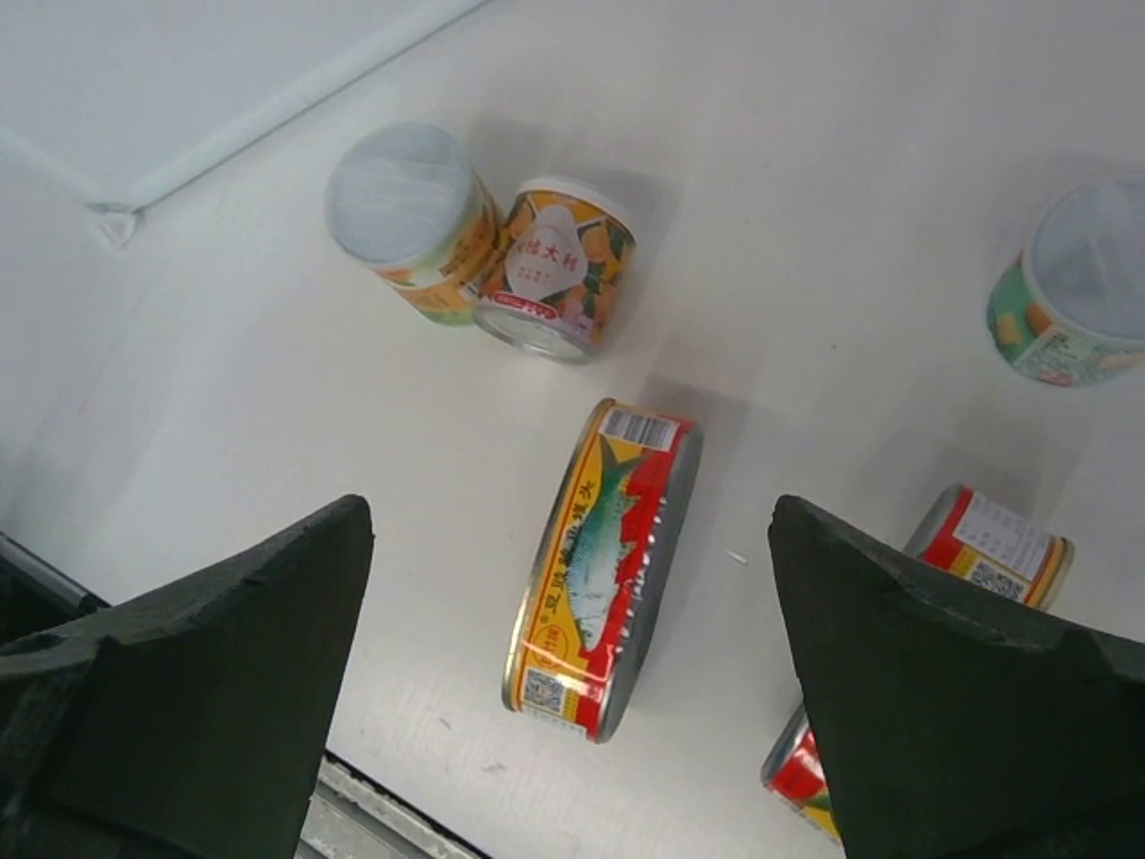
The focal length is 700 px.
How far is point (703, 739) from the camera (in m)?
0.32
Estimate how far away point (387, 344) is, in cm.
41.2
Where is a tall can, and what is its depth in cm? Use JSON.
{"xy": [1067, 305], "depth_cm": 26.0}
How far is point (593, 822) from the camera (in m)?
0.32
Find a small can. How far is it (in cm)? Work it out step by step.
Location: (412, 210)
Edges: (378, 275), (469, 163)
Size in the image = sqrt((469 - 378)^2 + (275 - 163)^2) = 144 px
True size ≈ 6.8 cm
Distance from the camera = focal length * true size / size in the image = 700 * 6.8 / 144 = 33.1 cm
